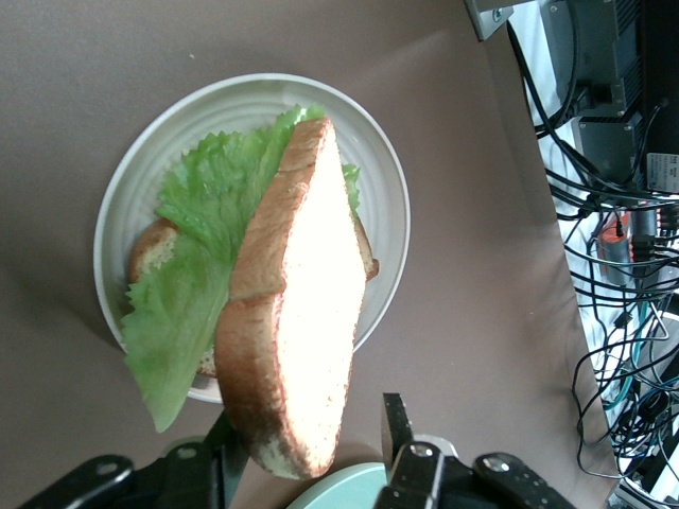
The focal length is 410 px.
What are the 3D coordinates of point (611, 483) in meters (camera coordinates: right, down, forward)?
(0.632, 0.528, 0.959)

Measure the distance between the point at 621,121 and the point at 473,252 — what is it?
0.202 meters

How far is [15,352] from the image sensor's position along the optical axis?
204 millimetres

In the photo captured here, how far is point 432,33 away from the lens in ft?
0.967

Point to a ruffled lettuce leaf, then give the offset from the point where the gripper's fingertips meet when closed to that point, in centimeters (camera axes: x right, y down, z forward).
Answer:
[203, 266], offset (-5.6, -5.8, 3.2)

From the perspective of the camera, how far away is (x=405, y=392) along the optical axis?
1.308ft

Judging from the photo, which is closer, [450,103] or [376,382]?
[450,103]

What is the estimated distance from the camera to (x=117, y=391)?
0.238 meters

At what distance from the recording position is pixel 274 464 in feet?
0.391

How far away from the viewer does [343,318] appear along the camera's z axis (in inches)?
6.04

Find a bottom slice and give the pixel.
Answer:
(155, 250)

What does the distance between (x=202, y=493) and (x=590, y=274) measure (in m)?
0.603

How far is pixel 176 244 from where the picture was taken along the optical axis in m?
0.197

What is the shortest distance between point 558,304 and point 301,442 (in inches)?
20.13

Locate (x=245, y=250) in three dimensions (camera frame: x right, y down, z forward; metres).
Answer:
(-0.027, -0.002, 0.116)

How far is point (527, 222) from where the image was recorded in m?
0.437

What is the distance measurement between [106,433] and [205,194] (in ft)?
0.514

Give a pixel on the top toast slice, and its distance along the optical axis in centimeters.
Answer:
[302,318], 11.8 centimeters

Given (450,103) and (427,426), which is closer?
(450,103)

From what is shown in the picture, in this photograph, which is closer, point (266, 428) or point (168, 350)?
point (266, 428)
